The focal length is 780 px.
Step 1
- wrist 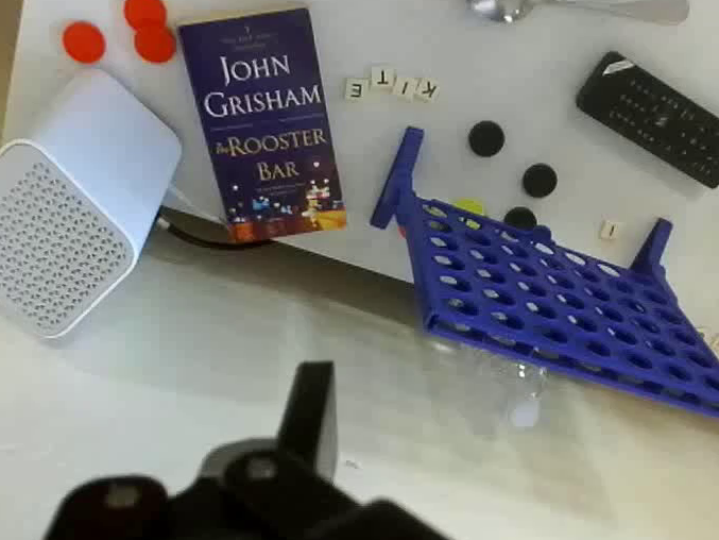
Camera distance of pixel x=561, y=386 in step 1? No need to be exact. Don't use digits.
eighty-three centimetres

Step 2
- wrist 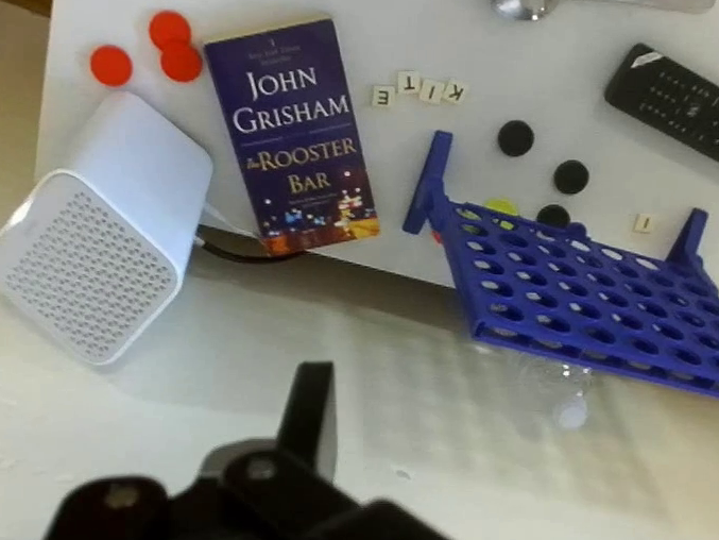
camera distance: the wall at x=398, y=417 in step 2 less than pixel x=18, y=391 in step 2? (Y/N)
N

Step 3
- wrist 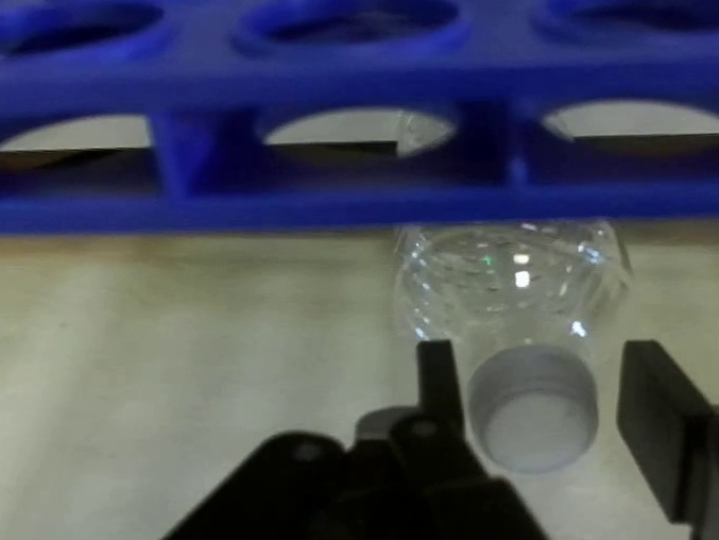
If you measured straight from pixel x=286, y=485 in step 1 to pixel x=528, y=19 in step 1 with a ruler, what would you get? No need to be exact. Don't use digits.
sixty-one centimetres

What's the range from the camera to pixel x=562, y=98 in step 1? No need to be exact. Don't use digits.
sixty-eight centimetres

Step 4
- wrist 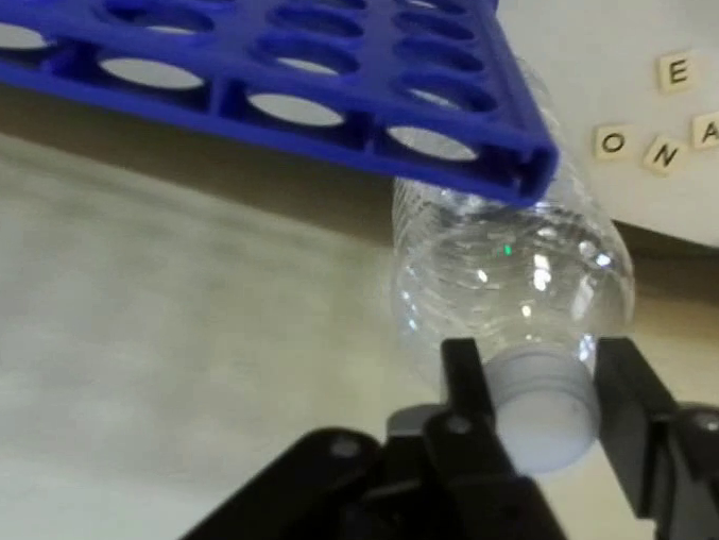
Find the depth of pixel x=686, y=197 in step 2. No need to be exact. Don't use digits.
seventy-three centimetres

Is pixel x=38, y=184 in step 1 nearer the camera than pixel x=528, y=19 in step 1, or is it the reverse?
pixel x=38, y=184 in step 1

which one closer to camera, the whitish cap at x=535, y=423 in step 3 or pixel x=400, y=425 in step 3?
pixel x=400, y=425 in step 3

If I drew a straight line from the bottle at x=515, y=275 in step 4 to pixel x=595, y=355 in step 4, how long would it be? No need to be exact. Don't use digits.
three centimetres

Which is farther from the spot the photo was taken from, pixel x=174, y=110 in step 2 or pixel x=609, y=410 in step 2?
pixel x=609, y=410 in step 2

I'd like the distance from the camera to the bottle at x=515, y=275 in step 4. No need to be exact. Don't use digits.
eighteen centimetres

